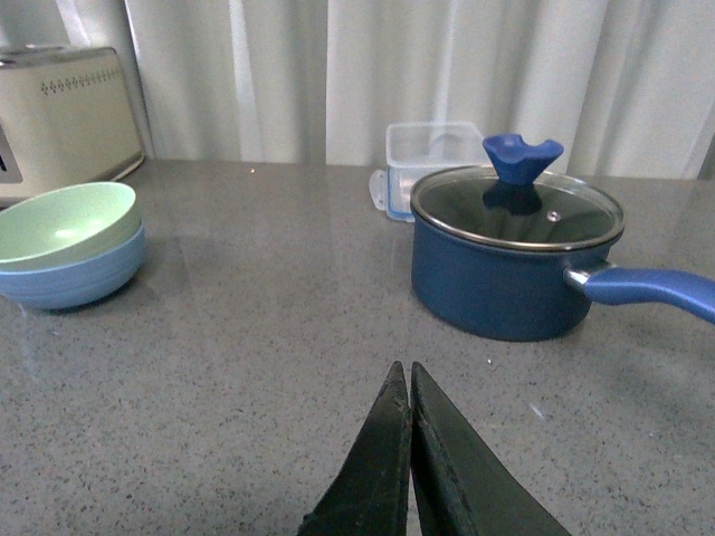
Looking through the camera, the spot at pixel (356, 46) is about 0.65 metres away.
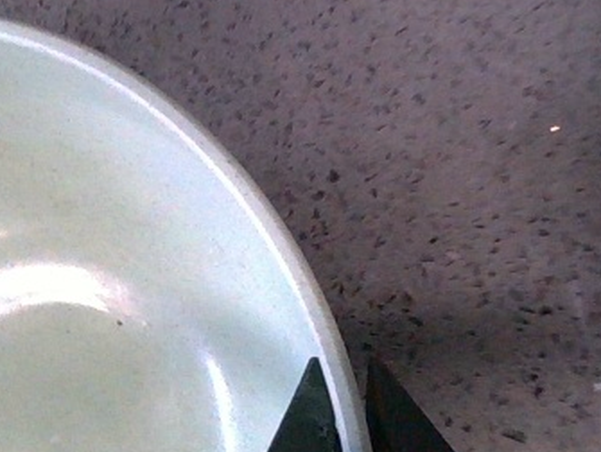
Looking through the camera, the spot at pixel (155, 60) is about 0.16 metres away.
